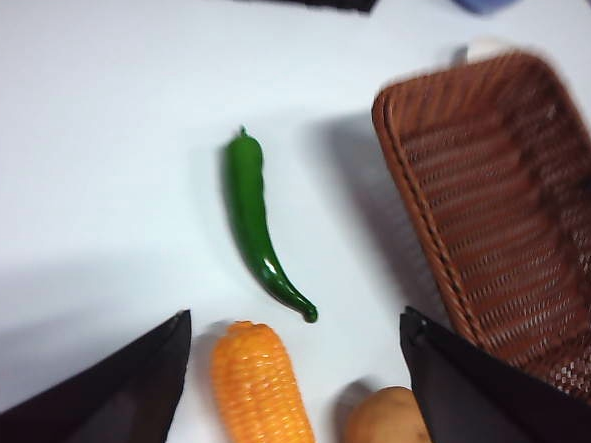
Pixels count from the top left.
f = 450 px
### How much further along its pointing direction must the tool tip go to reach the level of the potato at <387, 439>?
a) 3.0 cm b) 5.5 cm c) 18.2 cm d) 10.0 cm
d)

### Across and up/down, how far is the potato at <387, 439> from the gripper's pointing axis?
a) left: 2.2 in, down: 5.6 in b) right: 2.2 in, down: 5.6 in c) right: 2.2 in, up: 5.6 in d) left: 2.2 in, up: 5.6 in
b)

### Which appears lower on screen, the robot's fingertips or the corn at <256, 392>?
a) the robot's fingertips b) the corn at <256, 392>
b)

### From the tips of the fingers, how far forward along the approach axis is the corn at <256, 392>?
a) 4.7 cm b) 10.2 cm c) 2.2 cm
b)

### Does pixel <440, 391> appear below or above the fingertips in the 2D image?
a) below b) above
a)

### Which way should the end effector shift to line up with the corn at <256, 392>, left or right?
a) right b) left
b)

